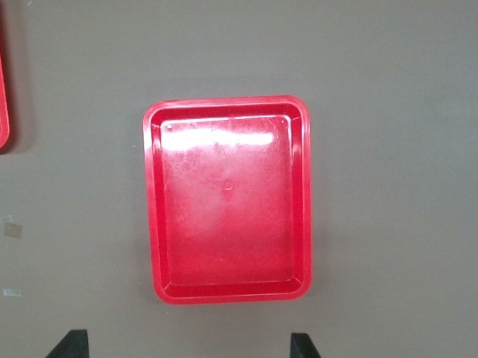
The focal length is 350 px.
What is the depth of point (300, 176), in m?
0.55
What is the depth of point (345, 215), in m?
0.58
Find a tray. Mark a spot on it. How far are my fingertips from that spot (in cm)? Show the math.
Where the fingertips would meet: at (192, 339), depth ~ 16.4 cm
Tray: at (227, 160), depth ~ 57.3 cm
Ahead = object depth - fingertip depth = 57.3 - 16.4 = 40.9 cm
Right of the fingertips ~ 3.1 cm
Down from the fingertips ~ -15.0 cm
Distance = sqrt(ahead**2 + right**2 + down**2) = sqrt(40.9**2 + 3.1**2 + (-15.0)**2) = 43.7 cm
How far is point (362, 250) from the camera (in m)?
0.59
